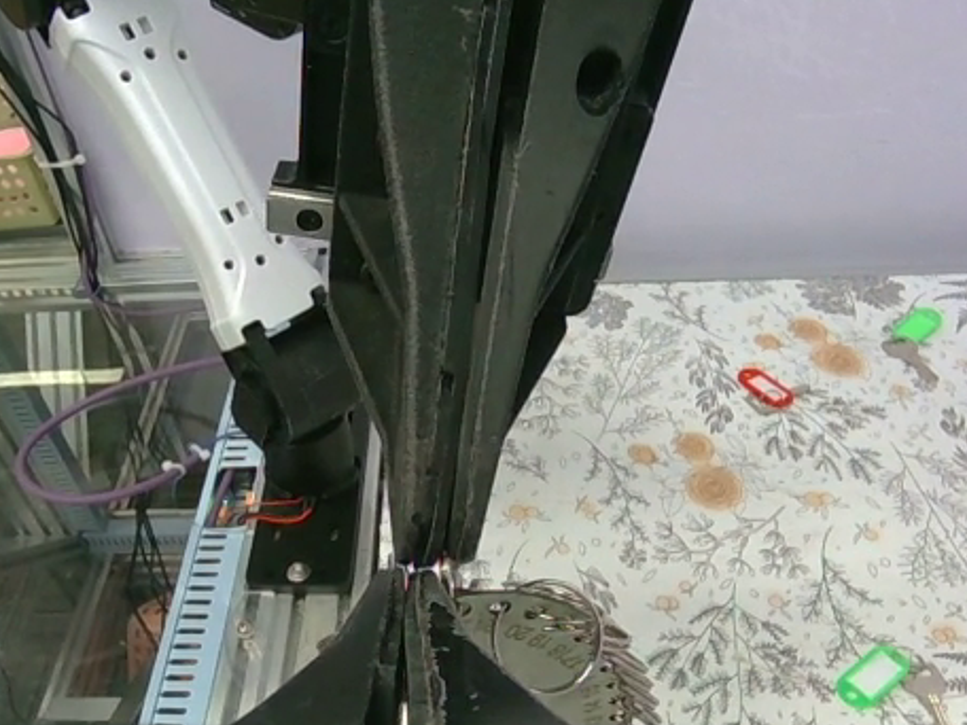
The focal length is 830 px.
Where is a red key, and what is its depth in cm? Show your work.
Pixel: (760, 382)
Opposite edges: (741, 369), (790, 406)
Size in the image = √((790 - 741)² + (406 - 369)²) = 61 px
Real size ≈ 4.8 cm
Depth = focal length × real size / size in the image = 830 × 4.8 / 61 = 65.3 cm
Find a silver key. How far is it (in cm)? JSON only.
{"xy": [925, 683], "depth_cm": 47.1}
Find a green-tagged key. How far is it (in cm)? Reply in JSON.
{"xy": [864, 685], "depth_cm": 47.1}
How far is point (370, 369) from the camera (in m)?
0.168
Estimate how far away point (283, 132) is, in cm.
73.0
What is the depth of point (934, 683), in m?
0.471
